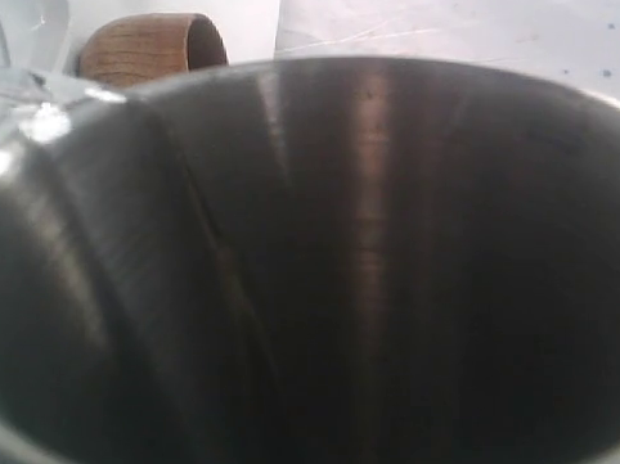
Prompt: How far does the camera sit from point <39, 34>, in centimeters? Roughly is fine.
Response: 39 centimeters

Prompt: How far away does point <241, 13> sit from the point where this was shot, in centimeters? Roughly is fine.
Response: 77 centimeters

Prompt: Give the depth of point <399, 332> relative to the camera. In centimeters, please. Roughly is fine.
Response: 17 centimeters

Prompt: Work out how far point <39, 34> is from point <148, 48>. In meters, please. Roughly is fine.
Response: 0.07 meters

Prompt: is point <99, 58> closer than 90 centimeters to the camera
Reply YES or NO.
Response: YES

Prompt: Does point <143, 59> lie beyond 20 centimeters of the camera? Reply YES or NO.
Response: YES

